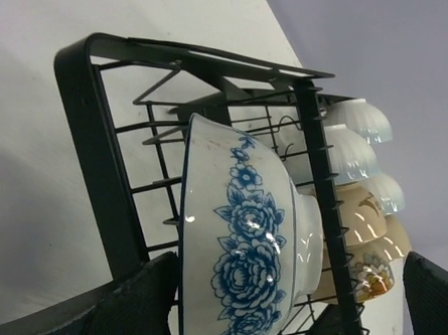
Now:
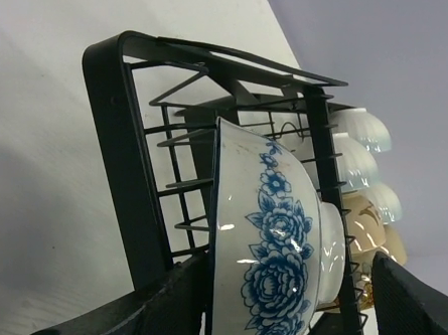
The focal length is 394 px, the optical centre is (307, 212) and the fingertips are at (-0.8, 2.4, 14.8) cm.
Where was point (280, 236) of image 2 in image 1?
[249, 229]
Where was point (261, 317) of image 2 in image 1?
[233, 308]
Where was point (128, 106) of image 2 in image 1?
[98, 106]
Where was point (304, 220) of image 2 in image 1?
[275, 212]
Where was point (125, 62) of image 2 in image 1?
[93, 64]
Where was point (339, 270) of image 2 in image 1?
[317, 260]
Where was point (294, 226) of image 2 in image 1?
[264, 218]
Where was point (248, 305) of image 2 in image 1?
[219, 296]
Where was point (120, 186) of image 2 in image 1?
[94, 184]
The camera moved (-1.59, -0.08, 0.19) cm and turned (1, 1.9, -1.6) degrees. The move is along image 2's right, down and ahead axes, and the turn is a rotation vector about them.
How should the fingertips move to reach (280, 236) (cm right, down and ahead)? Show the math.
In image 1: (249, 229)
Lens distortion: small
Corrected for the turn = (249, 229) rotated by (-1, -1.9, 1.6) degrees = (235, 234)
Disparity in x = 235 − 280 = -45 px
Pixels from centre = 235 − 307 = -72 px
Depth = (focal length × move right − pixels from centre × move ahead) ÷ disparity = (394 × (-1.59) − (-72) × 0.19) ÷ (-45) = (-626.46 − (-13.68)) ÷ (-45) = -612.78 ÷ (-45) = 13.6 cm
Right of the camera = (x − centre x) × depth ÷ focal length = (280 − 307) × 13.6 ÷ 394 = -0.9 cm
Down from the camera = (y − centre y) × depth ÷ focal length = (236 − 212) × 13.6 ÷ 394 = 0.8 cm
Offset = (right, down, depth) − fingertips = (-0.9, 0.8, 13.6) − (-0.8, 2.4, 14.8) = (-0.1, -1.6, -1.2) cm
Between the fingers? no
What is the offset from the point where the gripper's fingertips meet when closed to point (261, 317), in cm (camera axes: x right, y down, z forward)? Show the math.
In image 1: (233, 308)
Lens distortion: small
Corrected for the turn = (233, 308) rotated by (-1, -1.9, 1.6) degrees = (216, 314)
Disparity in x = 216 − 261 = -45 px
Pixels from centre = 216 − 307 = -91 px
Depth = (focal length × move right − pixels from centre × move ahead) ÷ disparity = (394 × (-1.59) − (-91) × 0.19) ÷ (-45) = (-626.46 − (-17.29)) ÷ (-45) = -609.17 ÷ (-45) = 13.5 cm
Right of the camera = (x − centre x) × depth ÷ focal length = (261 − 307) × 13.5 ÷ 394 = -1.6 cm
Down from the camera = (y − centre y) × depth ÷ focal length = (317 − 212) × 13.5 ÷ 394 = 3.6 cm
Offset = (right, down, depth) − fingertips = (-1.6, 3.6, 13.5) − (-0.8, 2.4, 14.8) = (-0.8, 1.2, -1.3) cm
Between the fingers? yes
